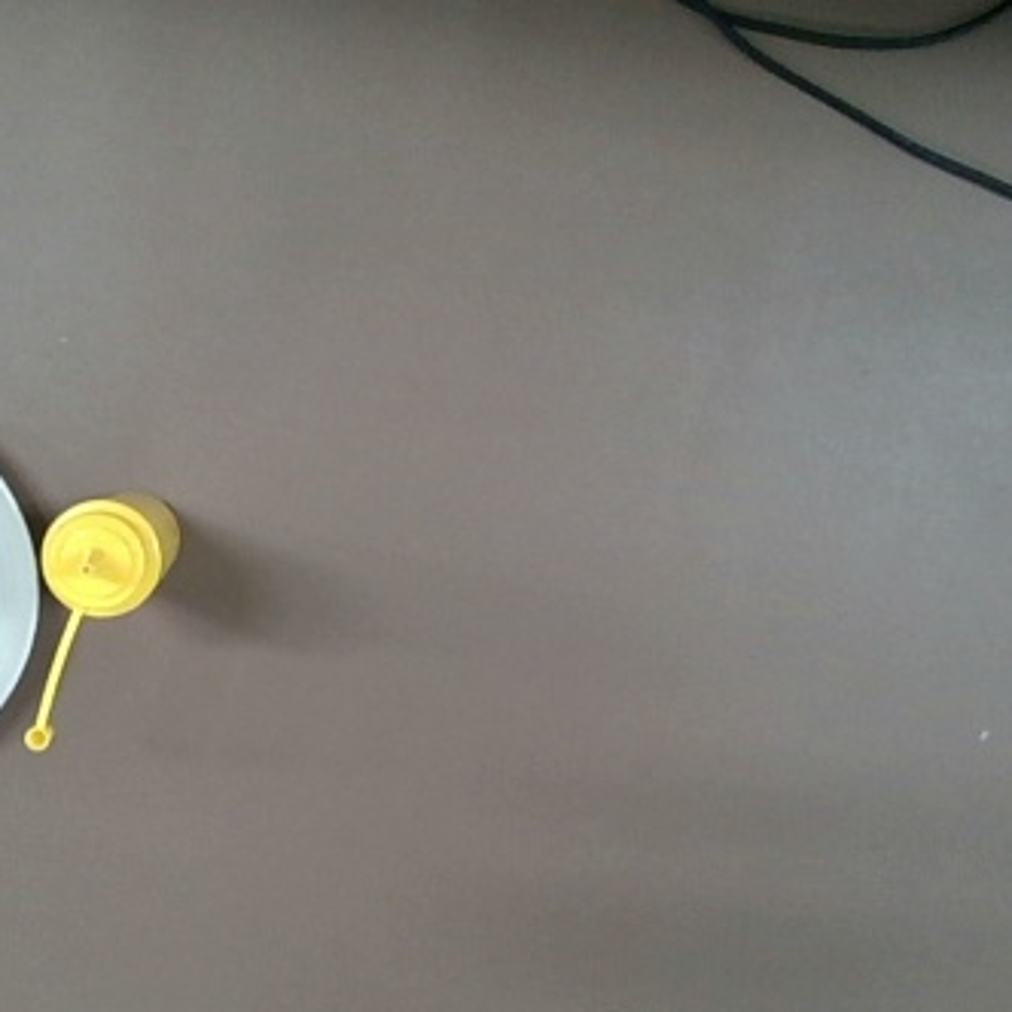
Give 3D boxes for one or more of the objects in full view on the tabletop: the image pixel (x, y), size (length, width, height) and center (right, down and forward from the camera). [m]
yellow squeeze bottle: [108, 556], [0.108, 0.046, 0.152], [-0.187, 0.043, 0.518] m

